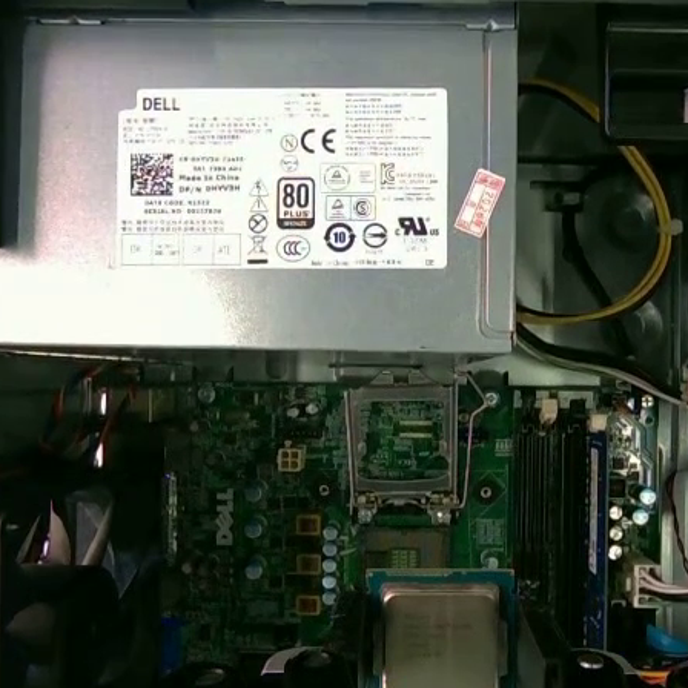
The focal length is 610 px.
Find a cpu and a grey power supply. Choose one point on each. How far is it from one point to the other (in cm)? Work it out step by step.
Cpu: pixel (441, 647), depth ≈ 14.9 cm
Grey power supply: pixel (238, 185), depth ≈ 14.2 cm
Offset in the image plane ≈ 12.2 cm
Depth offset = 14.9 - 14.2 = 0.7 cm
Total distance = √(offset in the image plane² + depth offset²) = √(12.2² + 0.7²) = 12.2 cm
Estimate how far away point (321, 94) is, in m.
0.14
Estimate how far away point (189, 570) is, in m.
0.28
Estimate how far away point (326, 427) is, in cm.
28.3
